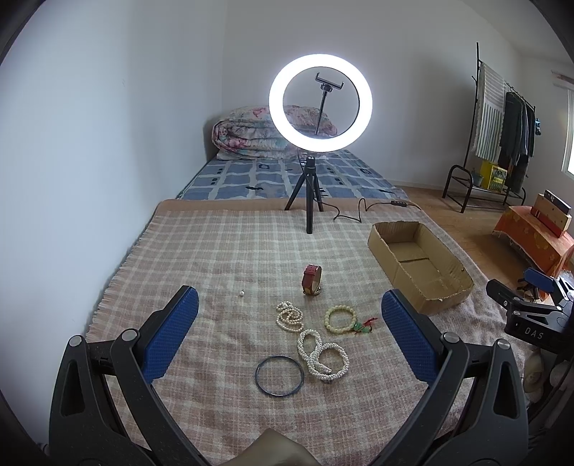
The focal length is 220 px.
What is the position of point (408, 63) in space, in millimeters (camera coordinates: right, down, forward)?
(1071, -1431, 1336)

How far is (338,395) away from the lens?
0.24 m

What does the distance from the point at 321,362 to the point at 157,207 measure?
0.66 m

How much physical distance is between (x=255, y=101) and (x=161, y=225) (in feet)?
4.38

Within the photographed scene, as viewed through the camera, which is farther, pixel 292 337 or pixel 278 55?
pixel 278 55

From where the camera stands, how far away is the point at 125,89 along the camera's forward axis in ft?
1.20

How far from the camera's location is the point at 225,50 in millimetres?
1245

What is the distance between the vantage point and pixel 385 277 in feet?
1.47

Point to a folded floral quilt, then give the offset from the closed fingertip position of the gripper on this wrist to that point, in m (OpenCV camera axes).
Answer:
(251, 136), offset (-0.207, -0.554, 1.073)

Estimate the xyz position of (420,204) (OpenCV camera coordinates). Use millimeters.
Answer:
(1137, -185, 1641)

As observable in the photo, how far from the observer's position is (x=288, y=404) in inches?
9.05

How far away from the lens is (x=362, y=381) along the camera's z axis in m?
0.26

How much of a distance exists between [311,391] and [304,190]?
2.480ft

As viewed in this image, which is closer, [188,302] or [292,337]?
[188,302]

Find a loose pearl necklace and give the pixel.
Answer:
(289,316)

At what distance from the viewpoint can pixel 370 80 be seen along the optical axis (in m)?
1.45

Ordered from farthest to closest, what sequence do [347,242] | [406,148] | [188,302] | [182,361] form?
[406,148], [347,242], [182,361], [188,302]

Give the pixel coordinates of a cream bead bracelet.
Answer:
[340,317]

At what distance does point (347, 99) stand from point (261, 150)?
2.993 ft

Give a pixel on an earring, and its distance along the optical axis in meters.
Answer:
(242, 294), 0.398 meters

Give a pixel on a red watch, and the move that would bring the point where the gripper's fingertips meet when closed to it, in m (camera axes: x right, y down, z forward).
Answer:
(312, 280), offset (0.045, 0.061, 0.255)

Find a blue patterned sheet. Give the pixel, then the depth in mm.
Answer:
(287, 176), 1033 mm

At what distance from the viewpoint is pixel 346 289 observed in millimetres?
421
